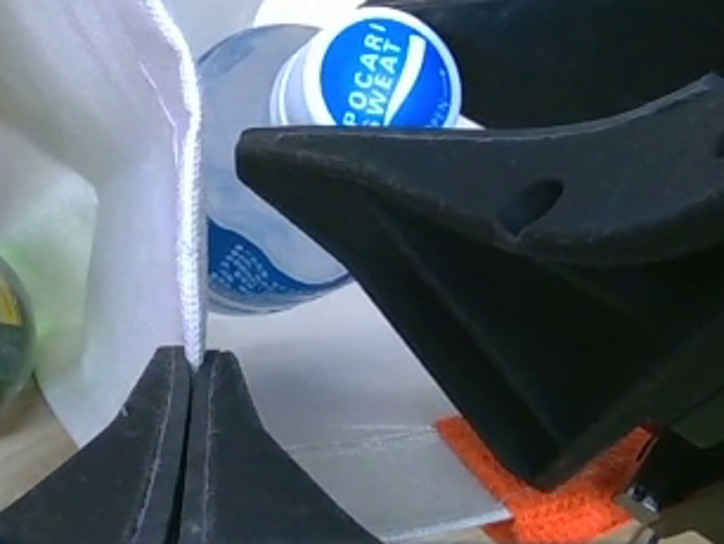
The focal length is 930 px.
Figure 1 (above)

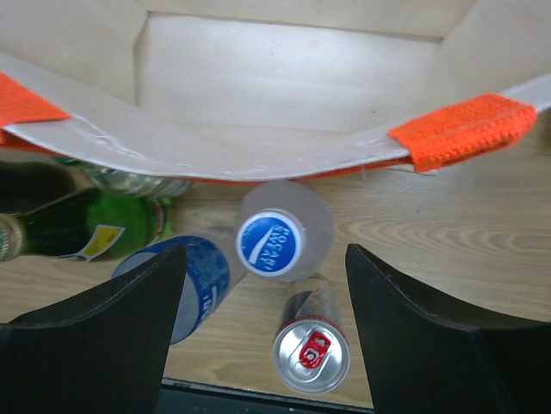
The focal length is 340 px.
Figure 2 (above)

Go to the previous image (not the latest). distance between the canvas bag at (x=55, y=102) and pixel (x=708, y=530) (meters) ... 0.150
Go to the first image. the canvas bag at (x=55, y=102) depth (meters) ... 0.197
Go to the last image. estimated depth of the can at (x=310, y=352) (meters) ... 0.224
